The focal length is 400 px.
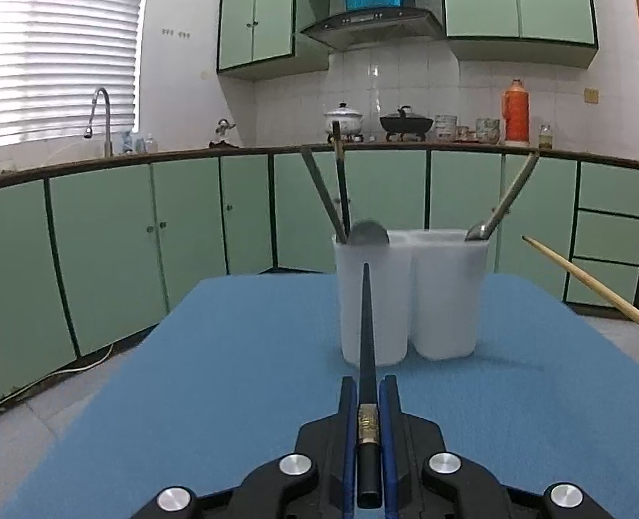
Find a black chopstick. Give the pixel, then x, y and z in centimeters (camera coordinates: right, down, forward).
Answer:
(366, 337), at (2.0, 3.4, 16.7)

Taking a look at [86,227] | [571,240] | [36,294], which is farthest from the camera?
[571,240]

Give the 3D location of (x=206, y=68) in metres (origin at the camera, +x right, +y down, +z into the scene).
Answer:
(-0.793, -1.299, 2.391)

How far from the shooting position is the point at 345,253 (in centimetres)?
35.3

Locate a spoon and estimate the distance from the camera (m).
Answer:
(502,208), 0.350 m

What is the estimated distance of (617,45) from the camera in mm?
1575

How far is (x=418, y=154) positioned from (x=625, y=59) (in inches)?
58.00

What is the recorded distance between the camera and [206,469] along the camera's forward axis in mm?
244

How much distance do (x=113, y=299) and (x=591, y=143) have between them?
2.571 meters

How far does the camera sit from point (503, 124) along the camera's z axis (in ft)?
5.805

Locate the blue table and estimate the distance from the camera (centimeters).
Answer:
(239, 394), 33.7 centimeters

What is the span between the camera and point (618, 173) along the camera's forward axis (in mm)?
1379

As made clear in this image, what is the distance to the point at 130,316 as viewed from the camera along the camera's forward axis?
4.991ft

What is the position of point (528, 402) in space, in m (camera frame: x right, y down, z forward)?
(0.180, 0.124, 0.292)

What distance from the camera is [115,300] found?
1.456 metres

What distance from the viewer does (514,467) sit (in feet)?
0.726

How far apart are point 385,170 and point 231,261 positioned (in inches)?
36.92

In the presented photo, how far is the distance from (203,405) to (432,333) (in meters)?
0.231

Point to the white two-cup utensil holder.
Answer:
(409, 298)

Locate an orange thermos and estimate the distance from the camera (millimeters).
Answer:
(518, 109), 1603 millimeters

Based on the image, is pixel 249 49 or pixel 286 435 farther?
pixel 249 49

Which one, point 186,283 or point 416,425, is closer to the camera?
point 416,425
